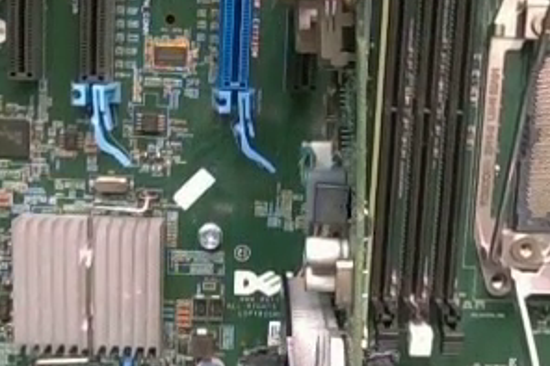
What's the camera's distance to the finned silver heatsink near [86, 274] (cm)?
22.2 cm
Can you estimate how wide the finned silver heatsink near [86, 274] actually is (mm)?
44 mm
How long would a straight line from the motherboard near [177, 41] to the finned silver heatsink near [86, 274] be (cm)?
7.5 cm
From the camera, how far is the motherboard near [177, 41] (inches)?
8.6 in
